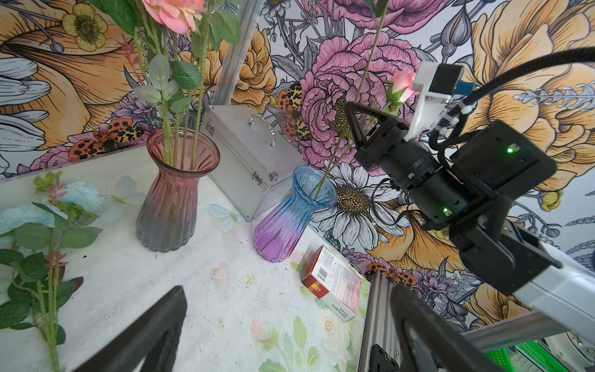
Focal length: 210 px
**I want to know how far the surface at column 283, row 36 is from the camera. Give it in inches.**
22.2 inches

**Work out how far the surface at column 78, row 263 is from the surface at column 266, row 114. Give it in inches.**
21.1 inches

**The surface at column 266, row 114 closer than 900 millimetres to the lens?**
Yes

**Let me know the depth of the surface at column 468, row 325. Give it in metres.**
0.612 metres

